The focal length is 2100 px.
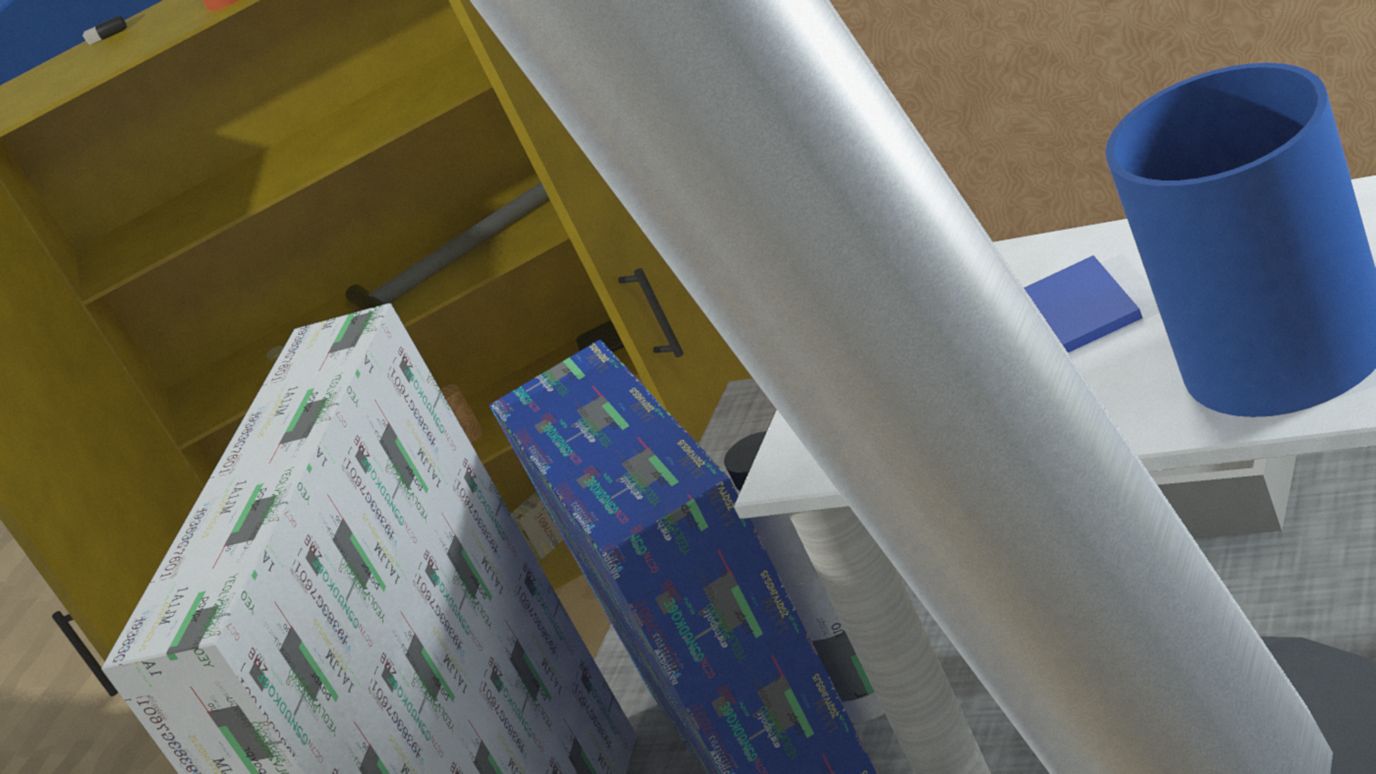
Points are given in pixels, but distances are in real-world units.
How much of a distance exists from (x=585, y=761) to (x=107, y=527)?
145.3 cm

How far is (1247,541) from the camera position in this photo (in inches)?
40.79

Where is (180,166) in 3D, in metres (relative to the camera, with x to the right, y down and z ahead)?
(-0.643, -0.280, 2.665)

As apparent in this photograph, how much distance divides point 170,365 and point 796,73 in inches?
93.83

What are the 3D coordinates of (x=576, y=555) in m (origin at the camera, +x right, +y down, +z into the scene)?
(-0.056, 0.084, 1.049)

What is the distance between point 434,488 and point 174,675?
0.638 feet

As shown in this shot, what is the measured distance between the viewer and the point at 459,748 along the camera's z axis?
931mm

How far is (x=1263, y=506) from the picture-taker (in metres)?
1.026

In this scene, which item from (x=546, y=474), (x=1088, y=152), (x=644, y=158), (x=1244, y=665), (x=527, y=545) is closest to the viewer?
(x=644, y=158)

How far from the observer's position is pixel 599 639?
8.994ft

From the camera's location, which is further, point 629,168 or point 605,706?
point 605,706

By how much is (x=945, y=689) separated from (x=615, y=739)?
0.261m

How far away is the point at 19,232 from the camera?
7.954 ft

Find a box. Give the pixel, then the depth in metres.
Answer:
(360, 593), 0.884 metres

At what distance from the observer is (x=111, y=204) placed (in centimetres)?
265.8

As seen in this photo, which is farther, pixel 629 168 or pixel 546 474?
pixel 546 474

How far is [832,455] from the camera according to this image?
53.9cm

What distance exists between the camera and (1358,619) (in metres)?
0.964
